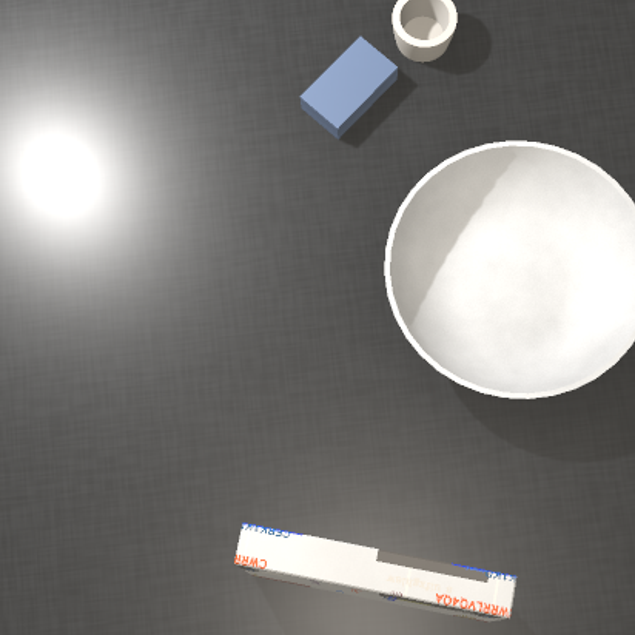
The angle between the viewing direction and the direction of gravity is 16 degrees.
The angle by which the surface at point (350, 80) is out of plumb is 90 degrees.
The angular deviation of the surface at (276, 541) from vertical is 90 degrees.
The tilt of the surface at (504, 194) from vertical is 56 degrees.
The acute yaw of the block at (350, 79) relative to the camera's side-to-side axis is 47 degrees.
